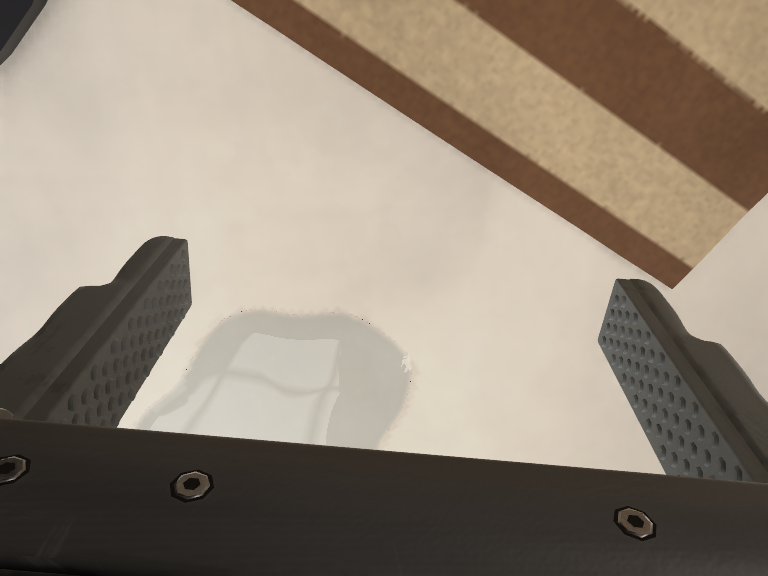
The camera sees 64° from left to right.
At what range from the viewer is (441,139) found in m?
0.195

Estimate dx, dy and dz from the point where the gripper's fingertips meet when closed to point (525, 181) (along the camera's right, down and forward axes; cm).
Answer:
(4.2, -3.5, 3.5)

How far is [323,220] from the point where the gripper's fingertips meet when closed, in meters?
0.056

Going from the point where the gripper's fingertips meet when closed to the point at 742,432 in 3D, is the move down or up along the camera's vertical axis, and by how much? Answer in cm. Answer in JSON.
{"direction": "down", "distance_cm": 2.4}

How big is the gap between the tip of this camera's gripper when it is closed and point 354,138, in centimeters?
5.9

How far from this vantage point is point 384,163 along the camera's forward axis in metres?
0.199

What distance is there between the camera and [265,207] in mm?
207

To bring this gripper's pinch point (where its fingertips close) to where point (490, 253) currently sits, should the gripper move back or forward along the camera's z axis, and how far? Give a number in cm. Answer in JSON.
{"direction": "forward", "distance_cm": 4.9}

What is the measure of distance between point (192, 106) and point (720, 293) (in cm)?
19.0

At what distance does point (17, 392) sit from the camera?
0.099 metres

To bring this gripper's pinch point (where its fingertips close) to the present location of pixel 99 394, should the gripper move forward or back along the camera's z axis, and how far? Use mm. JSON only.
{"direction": "back", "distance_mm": 52}

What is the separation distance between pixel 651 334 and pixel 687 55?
94 millimetres

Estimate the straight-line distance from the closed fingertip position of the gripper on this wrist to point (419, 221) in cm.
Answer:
5.0

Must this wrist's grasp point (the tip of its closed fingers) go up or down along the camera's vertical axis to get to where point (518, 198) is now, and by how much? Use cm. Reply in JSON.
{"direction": "up", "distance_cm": 3.0}

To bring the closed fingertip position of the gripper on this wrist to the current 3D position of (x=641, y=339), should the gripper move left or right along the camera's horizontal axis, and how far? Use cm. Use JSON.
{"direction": "right", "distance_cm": 5.5}

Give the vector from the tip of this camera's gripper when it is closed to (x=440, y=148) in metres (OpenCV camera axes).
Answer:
(0.014, -0.045, 0.032)

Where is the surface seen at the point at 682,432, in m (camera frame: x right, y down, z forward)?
(0.058, 0.028, 0.120)

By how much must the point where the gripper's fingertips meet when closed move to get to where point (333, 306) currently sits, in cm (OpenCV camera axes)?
(-2.3, 0.6, 6.0)

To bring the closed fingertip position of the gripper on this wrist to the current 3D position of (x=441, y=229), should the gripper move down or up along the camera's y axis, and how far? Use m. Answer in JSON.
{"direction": "up", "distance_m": 0.021}

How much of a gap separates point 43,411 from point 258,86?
12.4 centimetres
